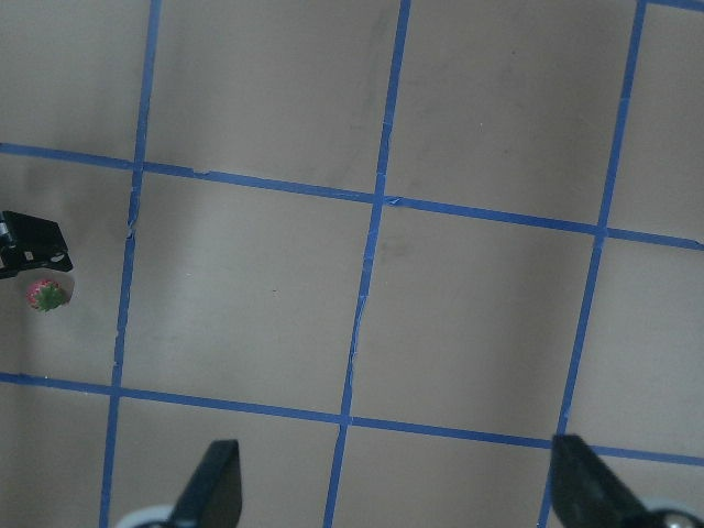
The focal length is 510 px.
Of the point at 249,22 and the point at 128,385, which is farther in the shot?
the point at 128,385

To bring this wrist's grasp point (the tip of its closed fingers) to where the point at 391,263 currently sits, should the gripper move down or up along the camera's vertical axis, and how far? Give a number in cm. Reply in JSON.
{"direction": "up", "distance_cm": 6.0}

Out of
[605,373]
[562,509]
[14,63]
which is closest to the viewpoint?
[562,509]

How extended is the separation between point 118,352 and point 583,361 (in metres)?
0.498

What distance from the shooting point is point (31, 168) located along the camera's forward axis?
51.0 centimetres

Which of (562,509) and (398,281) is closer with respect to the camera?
(562,509)

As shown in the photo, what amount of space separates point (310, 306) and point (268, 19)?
0.948ft

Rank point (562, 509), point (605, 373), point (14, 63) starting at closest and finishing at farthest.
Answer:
1. point (562, 509)
2. point (14, 63)
3. point (605, 373)

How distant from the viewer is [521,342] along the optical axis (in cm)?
54.9

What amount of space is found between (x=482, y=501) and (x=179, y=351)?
37.2 centimetres

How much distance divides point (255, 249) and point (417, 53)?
0.837ft

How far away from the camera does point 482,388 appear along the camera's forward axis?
55.5 centimetres

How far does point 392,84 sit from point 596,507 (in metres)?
0.460

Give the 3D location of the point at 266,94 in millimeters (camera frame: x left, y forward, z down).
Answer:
(86, 508, -171)

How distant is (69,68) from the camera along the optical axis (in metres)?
0.499

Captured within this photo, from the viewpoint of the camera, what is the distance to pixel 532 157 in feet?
1.720

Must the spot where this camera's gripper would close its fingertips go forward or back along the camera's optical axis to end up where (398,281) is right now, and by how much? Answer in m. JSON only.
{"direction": "forward", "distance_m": 0.376}

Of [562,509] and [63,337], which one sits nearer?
[562,509]

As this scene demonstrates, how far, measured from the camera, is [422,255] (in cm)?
53.4

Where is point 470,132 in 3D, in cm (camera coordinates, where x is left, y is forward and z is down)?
(-11.8, 51.9, -13.5)

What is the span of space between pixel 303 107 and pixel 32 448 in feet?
1.522

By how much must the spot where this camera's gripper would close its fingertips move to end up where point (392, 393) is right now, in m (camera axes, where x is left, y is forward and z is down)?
(-0.029, 0.392, 0.080)

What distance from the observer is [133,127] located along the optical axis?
20.00 inches

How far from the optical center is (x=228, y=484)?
0.132 metres

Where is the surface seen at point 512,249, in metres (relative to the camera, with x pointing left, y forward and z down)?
(-0.166, 0.536, -0.017)

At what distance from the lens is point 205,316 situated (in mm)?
535

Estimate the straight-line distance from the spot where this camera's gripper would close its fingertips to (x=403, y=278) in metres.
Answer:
0.381
